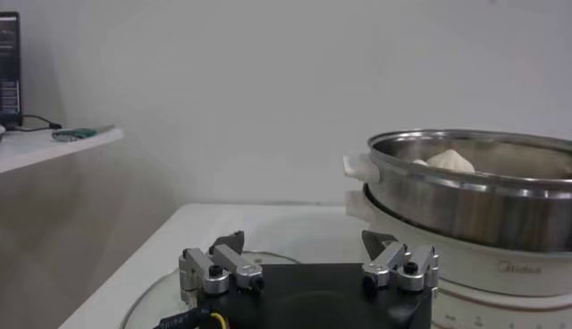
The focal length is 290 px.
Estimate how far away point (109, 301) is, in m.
0.434
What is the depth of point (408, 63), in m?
0.656
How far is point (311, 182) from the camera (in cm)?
75.2
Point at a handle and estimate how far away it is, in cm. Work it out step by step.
Pixel: (360, 169)
Edge pixels: (344, 168), (378, 168)
Apparent size = 378 - 344 = 34 px
Physical size ≈ 4.4 cm
Distance = focal length * physical size / apparent size = 290 * 4.4 / 34 = 37.5 cm
